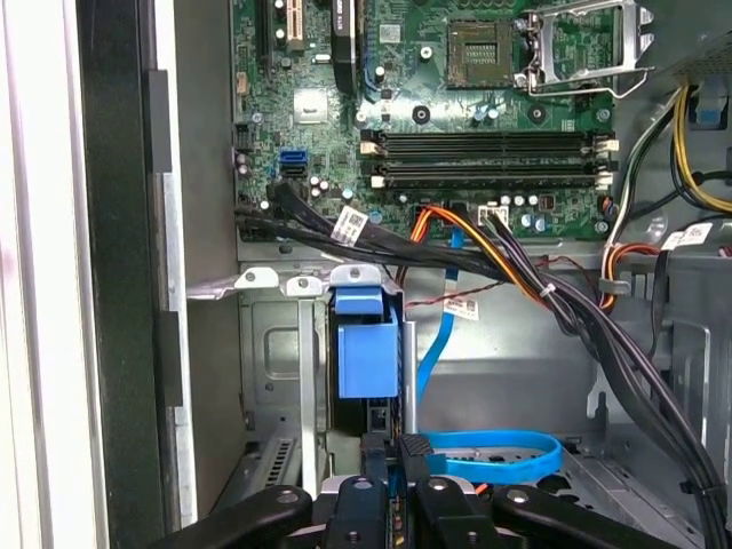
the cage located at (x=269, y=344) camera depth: 12 inches
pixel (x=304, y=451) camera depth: 7 inches
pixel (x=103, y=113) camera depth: 5 inches
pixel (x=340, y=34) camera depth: 9 inches
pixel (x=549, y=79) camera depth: 11 inches
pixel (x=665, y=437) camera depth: 8 inches
